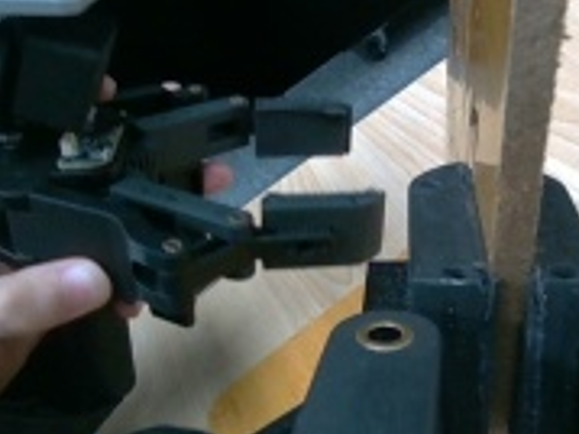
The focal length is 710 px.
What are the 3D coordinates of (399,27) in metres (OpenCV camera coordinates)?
(0.262, -0.448, 1.628)

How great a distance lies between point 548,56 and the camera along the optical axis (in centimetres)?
6.1

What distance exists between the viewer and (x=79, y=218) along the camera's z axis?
0.22 meters

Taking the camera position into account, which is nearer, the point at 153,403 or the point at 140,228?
the point at 140,228

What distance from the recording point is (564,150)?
11.56 inches

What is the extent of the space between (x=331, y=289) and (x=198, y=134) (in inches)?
3.58

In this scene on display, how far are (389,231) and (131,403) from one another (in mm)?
141

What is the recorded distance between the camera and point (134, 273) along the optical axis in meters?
0.22

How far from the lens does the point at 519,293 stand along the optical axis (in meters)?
0.08

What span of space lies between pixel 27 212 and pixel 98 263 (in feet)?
0.08

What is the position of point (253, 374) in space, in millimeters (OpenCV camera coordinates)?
(-13, 64, 299)

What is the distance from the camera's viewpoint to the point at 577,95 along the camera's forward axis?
31.2 centimetres

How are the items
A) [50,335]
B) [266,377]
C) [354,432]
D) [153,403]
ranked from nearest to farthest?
[354,432] → [50,335] → [266,377] → [153,403]

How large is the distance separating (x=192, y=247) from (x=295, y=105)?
4.15 inches

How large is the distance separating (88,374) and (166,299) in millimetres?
85

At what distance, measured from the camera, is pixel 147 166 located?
0.861 feet

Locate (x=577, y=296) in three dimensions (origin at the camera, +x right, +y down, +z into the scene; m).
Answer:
(0.032, 0.009, 0.074)

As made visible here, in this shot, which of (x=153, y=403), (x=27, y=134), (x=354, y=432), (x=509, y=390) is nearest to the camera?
(x=354, y=432)

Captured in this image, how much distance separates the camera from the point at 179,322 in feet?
0.71

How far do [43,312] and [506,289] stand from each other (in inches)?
6.89

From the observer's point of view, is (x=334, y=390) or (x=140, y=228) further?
(x=140, y=228)

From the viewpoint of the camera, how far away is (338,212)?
0.22 metres

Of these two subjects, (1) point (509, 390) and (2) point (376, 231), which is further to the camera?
(2) point (376, 231)
